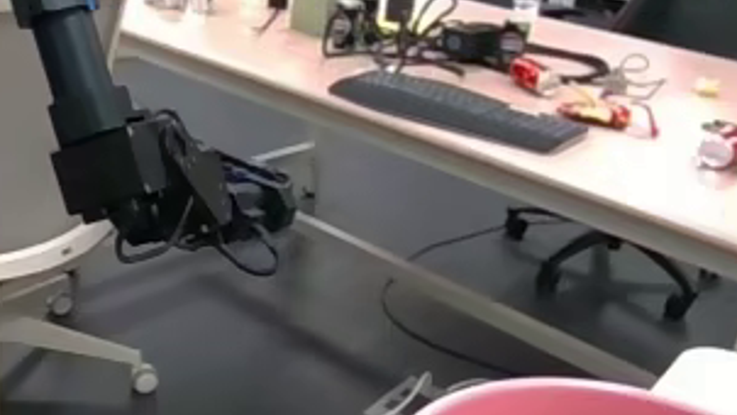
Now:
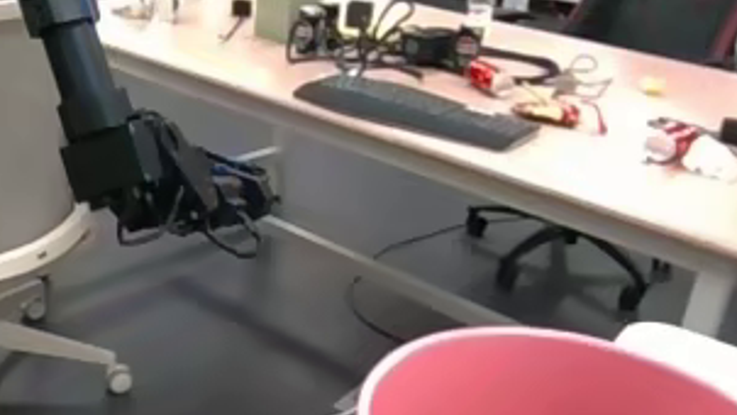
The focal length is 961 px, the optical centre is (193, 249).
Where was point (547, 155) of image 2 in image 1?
[594, 158]
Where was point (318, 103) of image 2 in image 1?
[354, 100]
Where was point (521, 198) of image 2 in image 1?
[564, 203]
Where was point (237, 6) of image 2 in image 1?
out of view
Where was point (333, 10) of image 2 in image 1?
[372, 4]
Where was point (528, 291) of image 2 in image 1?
[569, 296]
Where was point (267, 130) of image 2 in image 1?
[300, 126]
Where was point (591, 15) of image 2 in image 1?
[643, 13]
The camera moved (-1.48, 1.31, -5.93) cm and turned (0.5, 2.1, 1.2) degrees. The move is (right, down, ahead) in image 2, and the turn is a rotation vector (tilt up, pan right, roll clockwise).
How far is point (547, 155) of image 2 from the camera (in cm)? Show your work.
Match in image 1: (594, 158)
Lens distortion: small
With the camera's turn undone = (594, 158) rotated by (-0.5, -2.1, -1.2) degrees = (551, 160)
Shift in y = 160 - 155 = 5 px, too small to triangulate
Depth by eye ≈ 162.1 cm
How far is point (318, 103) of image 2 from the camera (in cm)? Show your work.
Match in image 1: (354, 100)
Lens distortion: small
With the camera's turn undone = (354, 100) rotated by (-0.5, -2.1, -1.2) degrees = (315, 106)
Shift in x = 315 - 318 = -3 px, too small to triangulate
Depth by eye ≈ 179.8 cm
